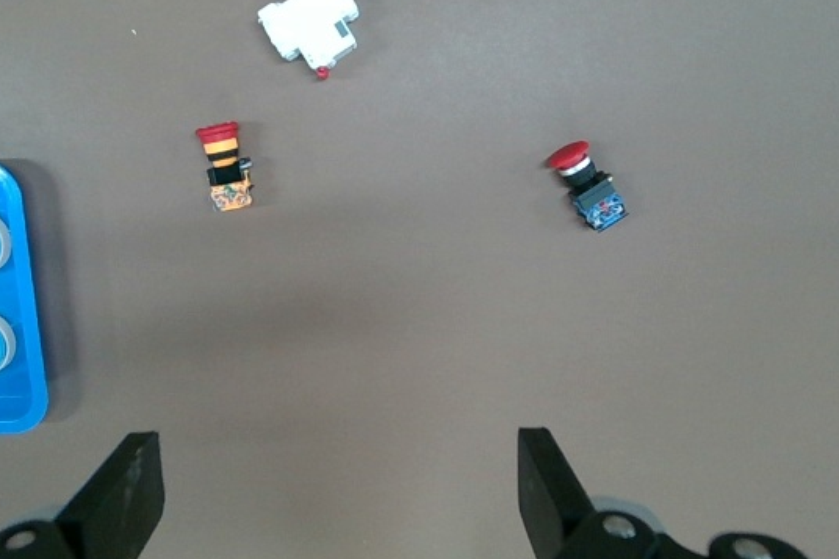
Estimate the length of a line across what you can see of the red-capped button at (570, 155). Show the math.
Real size ≈ 3.4 cm
Endpoints: (550, 166), (587, 147)
Size in the image = √((587 - 550)² + (166 - 147)²) = 42 px
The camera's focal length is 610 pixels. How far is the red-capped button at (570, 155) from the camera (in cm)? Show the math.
Depth = focal length · real size / size in the image = 610 · 3.4 / 42 = 49.4 cm
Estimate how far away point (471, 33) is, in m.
0.543
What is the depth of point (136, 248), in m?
0.579
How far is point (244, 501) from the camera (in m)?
0.620
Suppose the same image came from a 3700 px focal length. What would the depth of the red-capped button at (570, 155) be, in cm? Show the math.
Depth = focal length · real size / size in the image = 3700 · 3.4 / 42 = 299.5 cm
